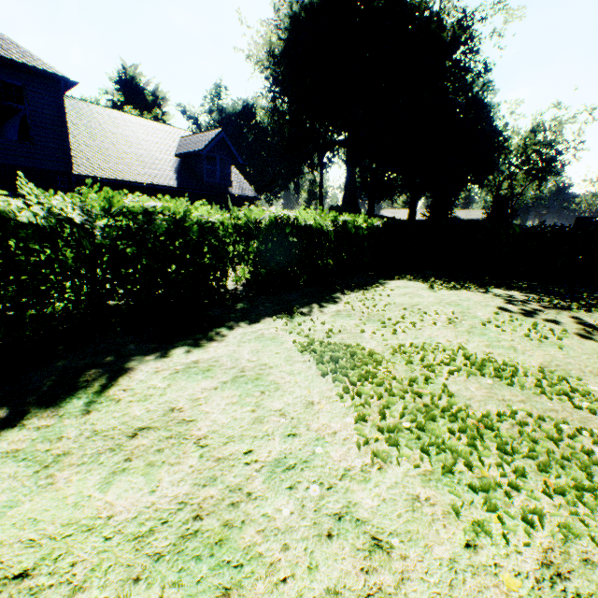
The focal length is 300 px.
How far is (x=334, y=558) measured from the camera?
6.49 feet

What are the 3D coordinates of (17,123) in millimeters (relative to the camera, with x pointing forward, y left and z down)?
(15680, 14773, -9187)

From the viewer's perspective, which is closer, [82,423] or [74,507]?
[74,507]

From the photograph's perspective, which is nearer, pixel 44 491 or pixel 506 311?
pixel 44 491

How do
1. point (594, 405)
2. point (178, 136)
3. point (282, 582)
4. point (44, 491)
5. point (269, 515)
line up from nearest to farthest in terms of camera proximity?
1. point (282, 582)
2. point (269, 515)
3. point (44, 491)
4. point (594, 405)
5. point (178, 136)

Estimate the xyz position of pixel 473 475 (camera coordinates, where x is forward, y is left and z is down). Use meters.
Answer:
(2.62, -1.52, 1.54)

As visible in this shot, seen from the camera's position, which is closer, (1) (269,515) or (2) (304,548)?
(2) (304,548)

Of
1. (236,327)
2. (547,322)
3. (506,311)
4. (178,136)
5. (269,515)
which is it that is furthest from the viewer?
(178,136)

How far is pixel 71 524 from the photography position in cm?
224

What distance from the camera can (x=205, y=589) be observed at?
184cm

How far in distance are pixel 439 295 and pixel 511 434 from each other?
6.65 metres

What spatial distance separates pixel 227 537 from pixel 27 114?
15.7 meters

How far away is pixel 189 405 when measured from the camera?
345 centimetres

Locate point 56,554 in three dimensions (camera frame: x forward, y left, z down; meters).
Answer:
(2.04, 1.65, 1.74)

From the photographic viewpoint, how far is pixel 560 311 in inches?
315

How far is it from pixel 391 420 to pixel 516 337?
182 inches

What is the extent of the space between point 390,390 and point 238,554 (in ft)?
7.81

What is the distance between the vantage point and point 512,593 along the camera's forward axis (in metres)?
1.83

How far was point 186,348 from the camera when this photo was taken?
15.5ft

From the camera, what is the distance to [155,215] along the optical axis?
5652 millimetres

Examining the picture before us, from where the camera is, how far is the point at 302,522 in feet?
7.18

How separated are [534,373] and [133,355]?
6248 millimetres

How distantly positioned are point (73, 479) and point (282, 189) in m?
77.7
